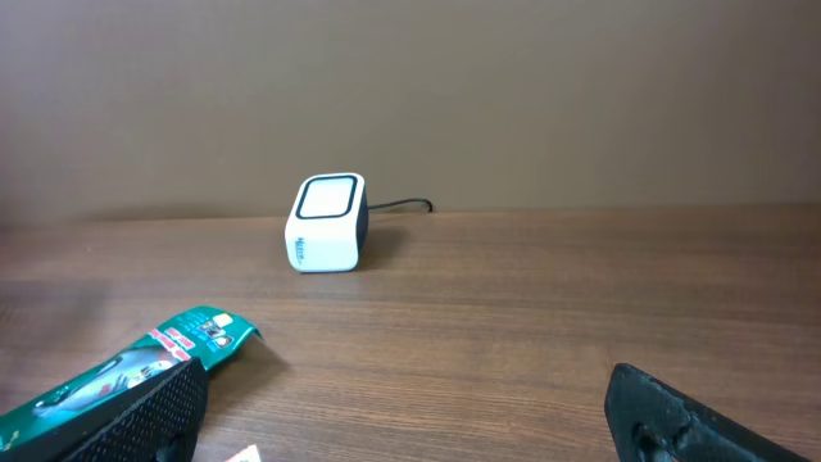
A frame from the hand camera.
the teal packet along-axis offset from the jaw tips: 22 cm.
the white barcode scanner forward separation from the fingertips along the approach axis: 38 cm.
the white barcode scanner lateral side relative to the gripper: Left.
